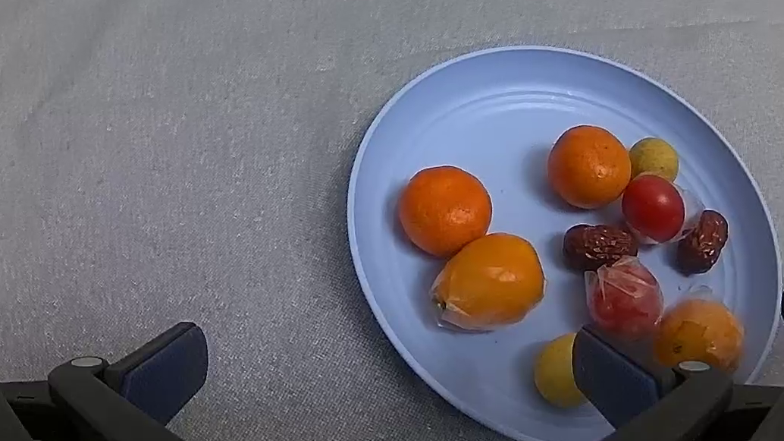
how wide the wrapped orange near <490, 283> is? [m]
0.042
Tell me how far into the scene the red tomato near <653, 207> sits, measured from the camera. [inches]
8.9
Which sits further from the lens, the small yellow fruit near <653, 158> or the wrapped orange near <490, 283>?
small yellow fruit
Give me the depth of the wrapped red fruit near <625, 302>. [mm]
200
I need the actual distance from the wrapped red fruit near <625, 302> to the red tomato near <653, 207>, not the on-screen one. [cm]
5.0
